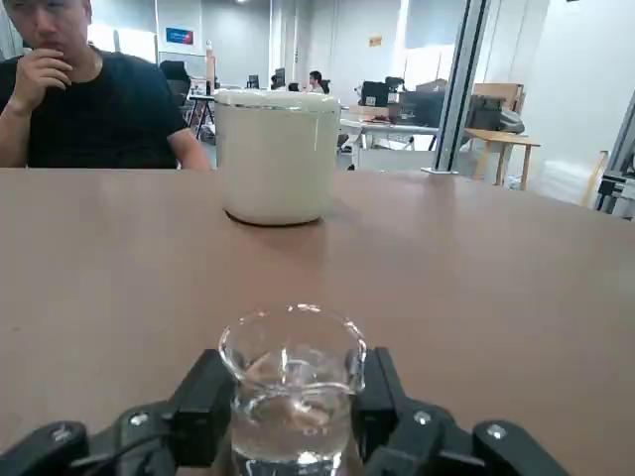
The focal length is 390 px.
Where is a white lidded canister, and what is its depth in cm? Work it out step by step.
Position in the image: (278, 154)
Edge pixels: (277, 90), (277, 224)
Size in pixels = 224 - 90 = 134 px
Actual size: about 13.6 cm
Depth = focal length * actual size / size in pixels = 390 * 13.6 / 134 = 39.6 cm
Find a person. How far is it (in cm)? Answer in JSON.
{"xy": [84, 109], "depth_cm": 101.2}
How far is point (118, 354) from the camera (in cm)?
20.7
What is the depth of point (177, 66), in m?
5.149
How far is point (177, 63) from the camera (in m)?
5.143
